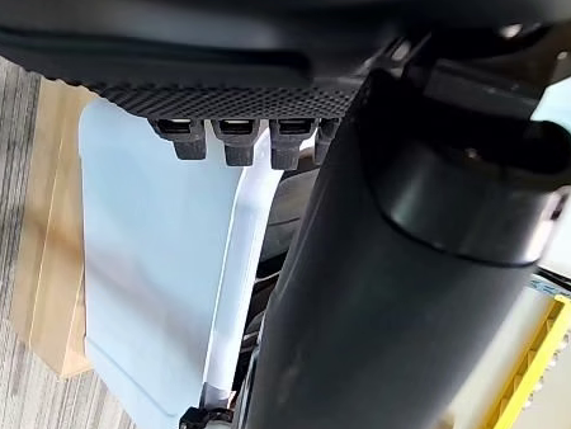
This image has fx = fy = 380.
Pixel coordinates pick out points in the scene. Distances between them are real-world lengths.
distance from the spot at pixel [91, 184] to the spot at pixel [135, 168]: 11.0 centimetres.
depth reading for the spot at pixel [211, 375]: 41.6 centimetres.
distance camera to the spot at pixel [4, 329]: 68.2 centimetres.
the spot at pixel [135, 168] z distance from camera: 42.6 centimetres.
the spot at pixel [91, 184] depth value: 49.5 centimetres.
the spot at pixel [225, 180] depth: 33.5 centimetres.
